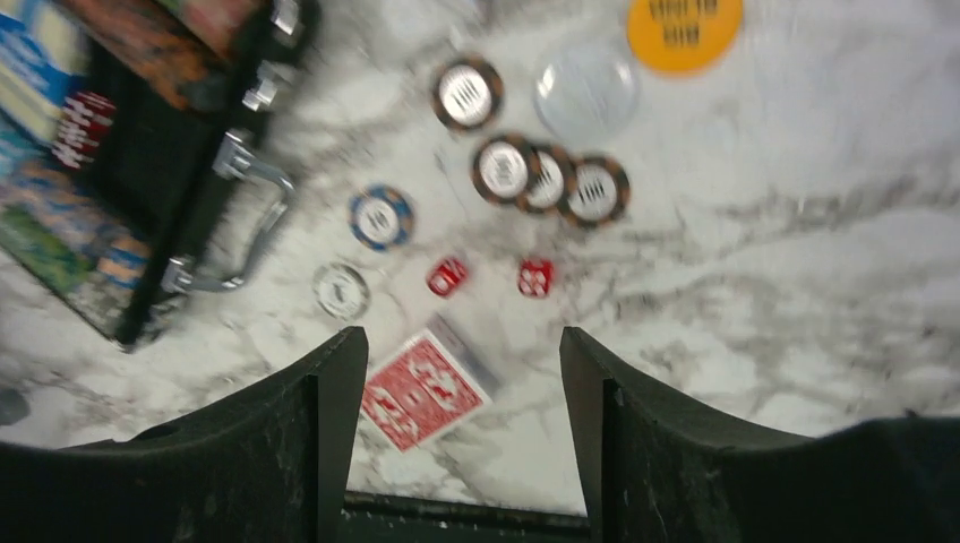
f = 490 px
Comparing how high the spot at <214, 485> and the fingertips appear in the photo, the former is lower.
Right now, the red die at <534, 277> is 14 centimetres from the gripper tips.
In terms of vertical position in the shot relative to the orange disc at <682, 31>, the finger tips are further down.
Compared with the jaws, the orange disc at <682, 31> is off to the right.
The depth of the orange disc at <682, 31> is 22 centimetres.
